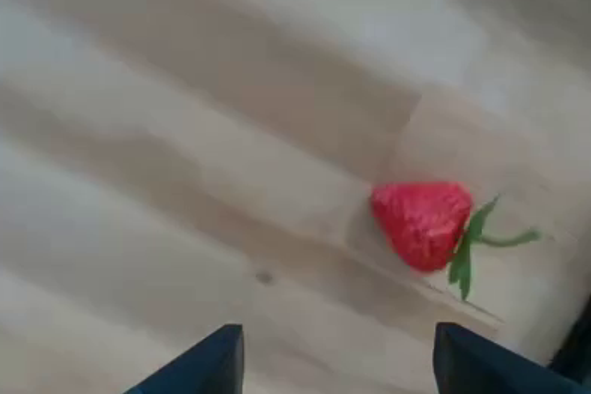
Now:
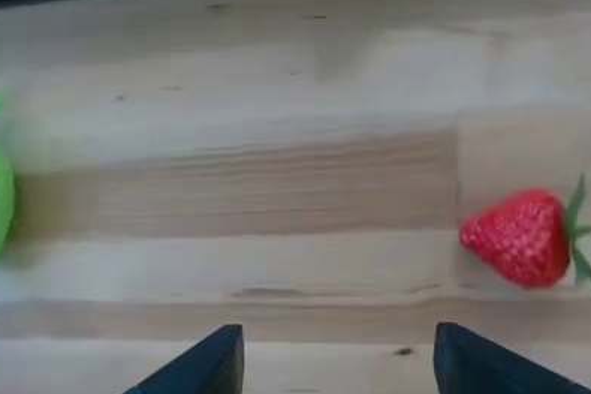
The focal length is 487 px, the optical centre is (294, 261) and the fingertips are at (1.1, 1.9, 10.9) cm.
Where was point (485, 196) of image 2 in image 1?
[410, 170]
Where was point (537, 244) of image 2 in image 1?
[442, 230]
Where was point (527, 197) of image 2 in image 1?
[451, 185]
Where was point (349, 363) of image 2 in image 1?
[211, 262]
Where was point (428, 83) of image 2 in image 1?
[419, 38]
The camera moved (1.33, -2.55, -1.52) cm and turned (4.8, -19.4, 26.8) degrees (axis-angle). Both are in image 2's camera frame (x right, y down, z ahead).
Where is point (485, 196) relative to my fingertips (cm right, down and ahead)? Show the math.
In image 1: (410, 170)
Lens distortion: small
Corrected for the turn = (410, 170) rotated by (-4.8, 19.4, -26.8) degrees = (542, 113)
Shift in y = 113 - 196 = -83 px
Pixels from centre = 113 - 261 = -148 px
Depth = (focal length * move down - pixels from centre * move ahead) / shift = (487 * (-2.55) - (-148) * (-1.52)) / (-83) = (-1241.85 - 224.96) / (-83) = -1466.81 / (-83) = 17.7 cm
Right of the camera = (x - centre x) * depth / focal length = (485 - 294) * 17.7 / 487 = 6.9 cm
Down from the camera = (y - centre y) * depth / focal length = (196 - 261) * 17.7 / 487 = -2.4 cm
From the fingertips = (right, down, depth) - fingertips = (6.9, -2.4, 17.7) - (1.1, 1.9, 10.9) = (5.8, -4.3, 6.8) cm
Between the fingers? no
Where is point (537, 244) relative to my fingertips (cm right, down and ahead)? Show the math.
In image 1: (442, 230)
Lens distortion: small
Corrected for the turn = (442, 230) rotated by (-4.8, 19.4, -26.8) degrees = (615, 152)
Shift in y = 152 - 244 = -92 px
Pixels from centre = 152 - 261 = -109 px
Depth = (focal length * move down - pixels from centre * move ahead) / shift = (487 * (-2.55) - (-109) * (-1.52)) / (-92) = (-1241.85 - 165.68) / (-92) = -1407.53 / (-92) = 15.3 cm
Right of the camera = (x - centre x) * depth / focal length = (537 - 294) * 15.3 / 487 = 7.6 cm
Down from the camera = (y - centre y) * depth / focal length = (244 - 261) * 15.3 / 487 = -0.5 cm
From the fingertips = (right, down, depth) - fingertips = (7.6, -0.5, 15.3) - (1.1, 1.9, 10.9) = (6.5, -2.4, 4.4) cm
Between the fingers? no
